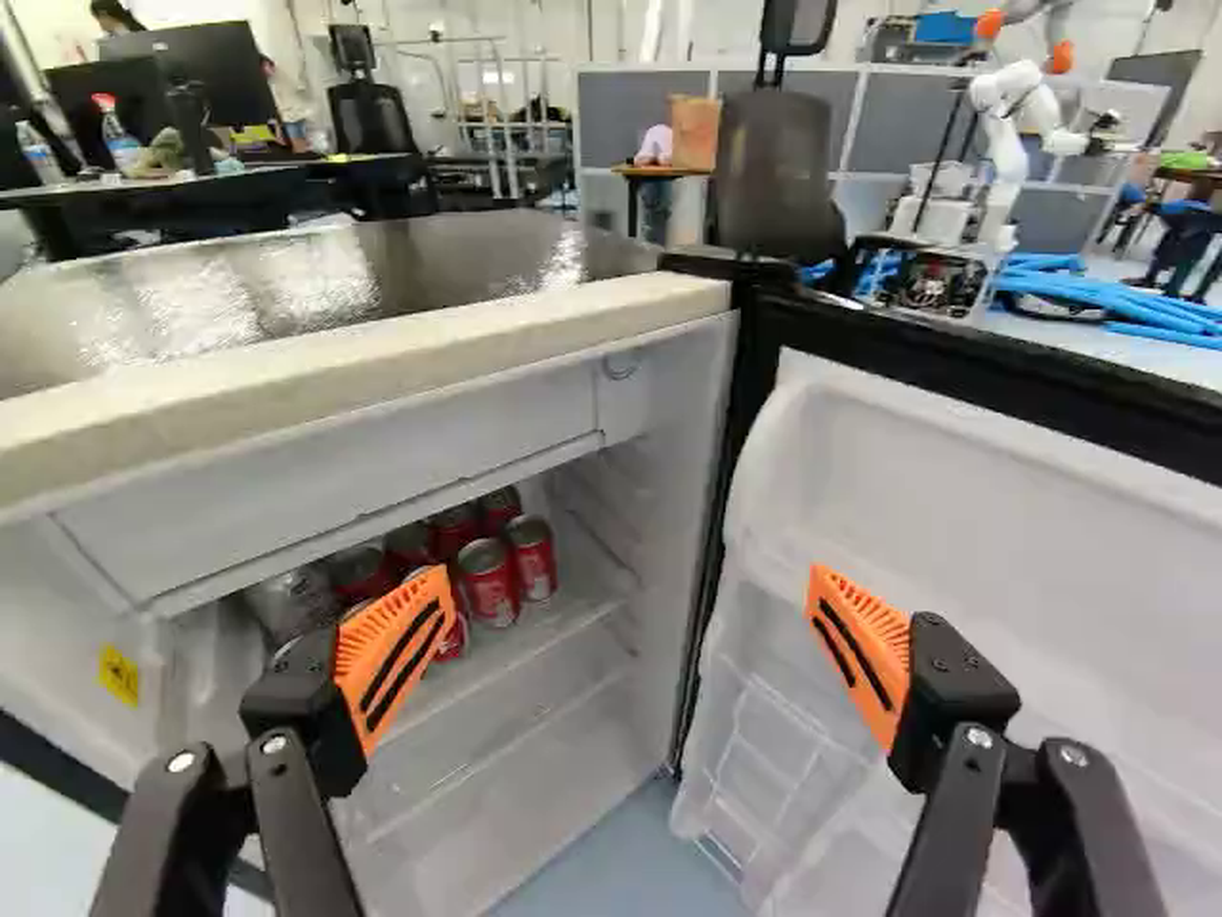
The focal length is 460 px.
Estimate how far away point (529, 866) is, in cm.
65.9
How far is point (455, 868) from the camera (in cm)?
64.5
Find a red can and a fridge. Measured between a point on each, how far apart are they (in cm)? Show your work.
Red can: pixel (531, 543), depth ≈ 52.2 cm
Fridge: pixel (757, 430), depth ≈ 28.1 cm
Offset across the image ≈ 21.8 cm
Depth offset = 52.2 − 28.1 = 24.1 cm
Straight-line distance = √(offset across the image² + depth offset²) = √(21.8² + 24.1²) = 32.5 cm
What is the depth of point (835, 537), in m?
0.32
